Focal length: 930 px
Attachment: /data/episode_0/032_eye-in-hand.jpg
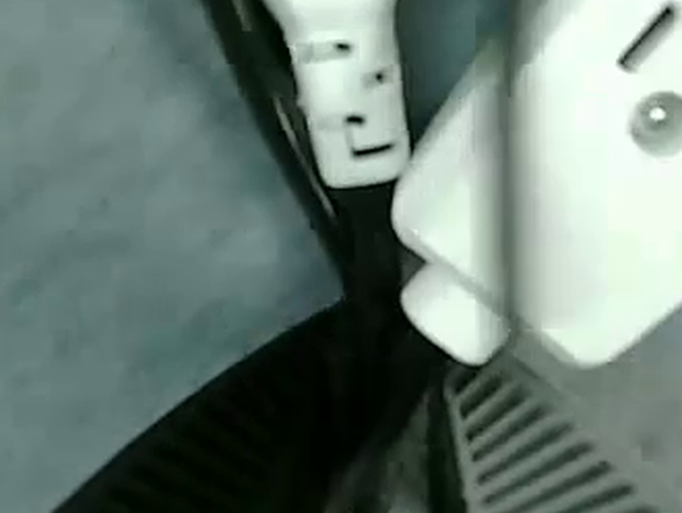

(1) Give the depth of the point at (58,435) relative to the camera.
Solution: 11.9 centimetres
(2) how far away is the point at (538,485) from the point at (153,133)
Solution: 5.3 centimetres
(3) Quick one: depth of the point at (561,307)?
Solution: 10.3 centimetres
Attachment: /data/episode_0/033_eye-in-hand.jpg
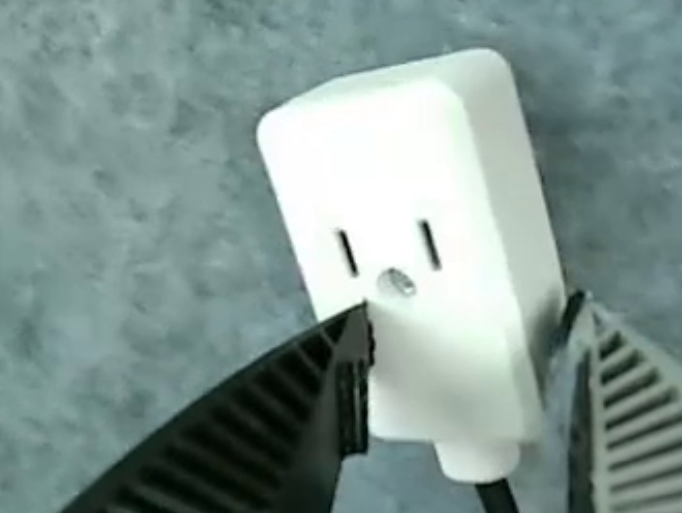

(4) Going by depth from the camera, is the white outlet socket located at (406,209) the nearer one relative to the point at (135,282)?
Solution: yes
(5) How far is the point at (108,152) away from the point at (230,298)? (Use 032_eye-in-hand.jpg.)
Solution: 2.2 centimetres
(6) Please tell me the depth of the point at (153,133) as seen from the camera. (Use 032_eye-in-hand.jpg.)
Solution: 9.7 centimetres
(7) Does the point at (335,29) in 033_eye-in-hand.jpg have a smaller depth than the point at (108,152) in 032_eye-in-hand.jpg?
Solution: no
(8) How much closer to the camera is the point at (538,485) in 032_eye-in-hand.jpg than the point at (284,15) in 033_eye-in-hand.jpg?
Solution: 3.1 centimetres
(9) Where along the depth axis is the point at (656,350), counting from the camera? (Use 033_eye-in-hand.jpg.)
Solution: 11.0 centimetres
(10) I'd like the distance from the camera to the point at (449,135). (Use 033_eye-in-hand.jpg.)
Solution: 10.9 centimetres
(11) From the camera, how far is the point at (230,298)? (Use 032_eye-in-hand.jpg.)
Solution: 10.9 centimetres
